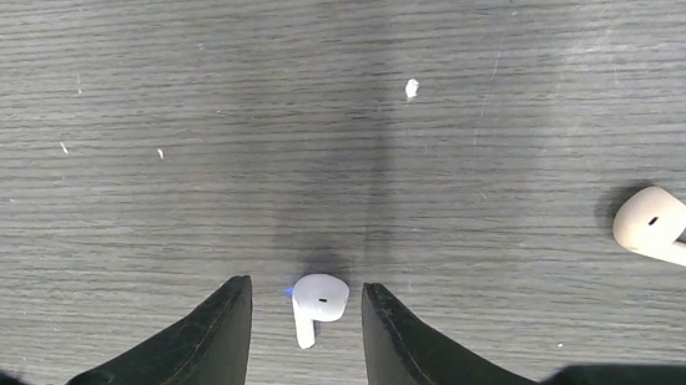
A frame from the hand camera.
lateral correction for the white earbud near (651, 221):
Right
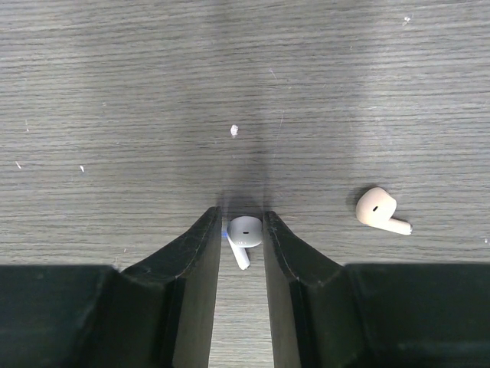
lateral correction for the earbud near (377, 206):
Right
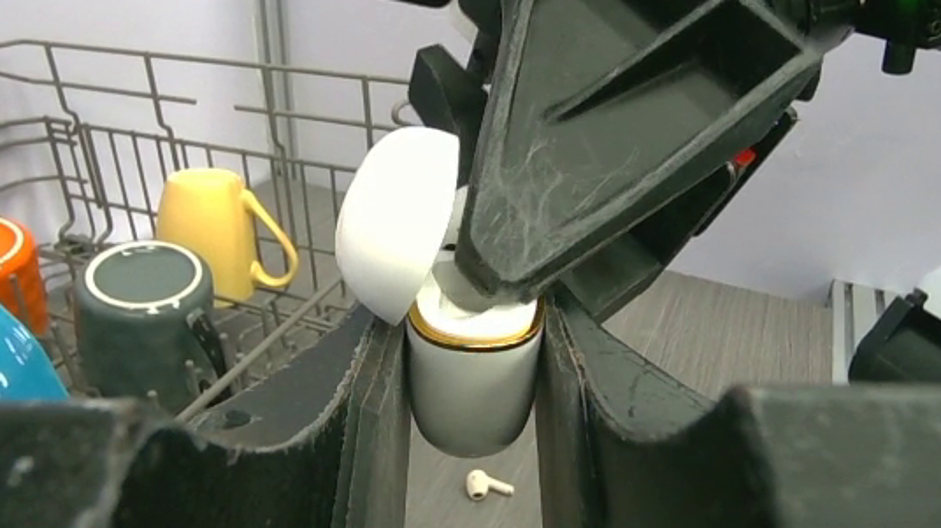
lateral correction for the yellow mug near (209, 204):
Left
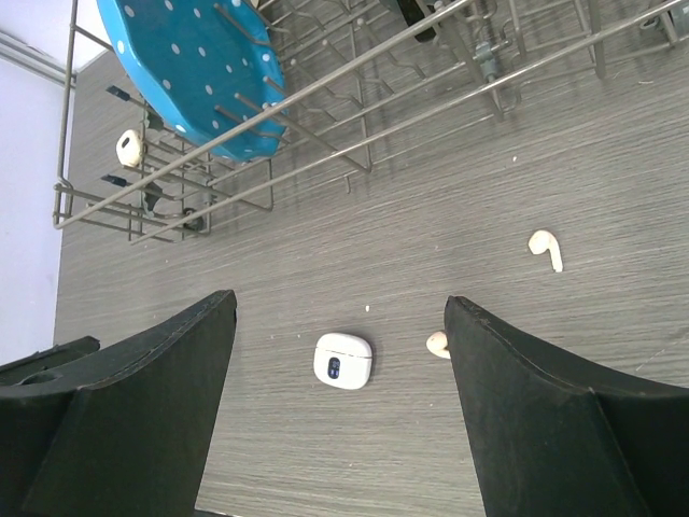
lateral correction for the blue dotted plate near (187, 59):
Left
